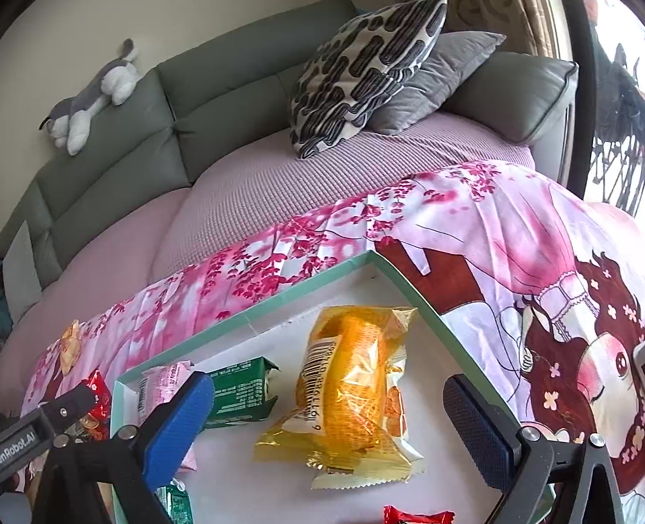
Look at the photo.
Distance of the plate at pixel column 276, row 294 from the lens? I can't find the plate in this picture.
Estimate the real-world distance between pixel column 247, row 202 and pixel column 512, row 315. They're about 40.0 cm apart.
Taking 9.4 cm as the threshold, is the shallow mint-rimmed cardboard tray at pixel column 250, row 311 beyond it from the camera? Yep.
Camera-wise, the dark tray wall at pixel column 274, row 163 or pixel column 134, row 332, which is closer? The camera can't see the dark tray wall from here.
